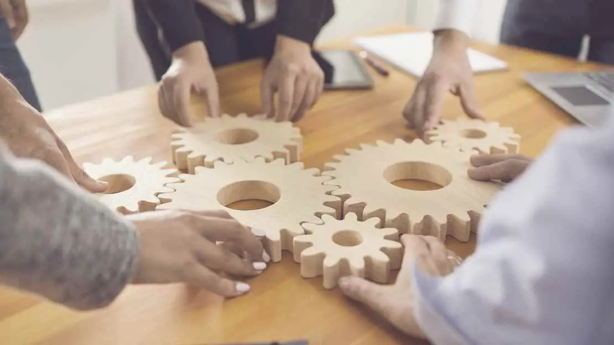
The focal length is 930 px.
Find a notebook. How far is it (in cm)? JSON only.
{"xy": [419, 53], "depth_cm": 162.4}
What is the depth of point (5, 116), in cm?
109.6
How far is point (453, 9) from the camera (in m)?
1.435
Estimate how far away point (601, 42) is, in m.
1.607
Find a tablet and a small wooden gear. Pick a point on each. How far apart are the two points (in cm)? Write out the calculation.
Tablet: at (342, 70), depth ≈ 154.7 cm
Small wooden gear: at (261, 185), depth ≈ 114.2 cm
Gap in the image plane ≈ 22.0 cm
Depth gap = 154.7 − 114.2 = 40.5 cm
Distance = √(gap in the image plane² + depth gap²) = √(22.0² + 40.5²) = 46.1 cm
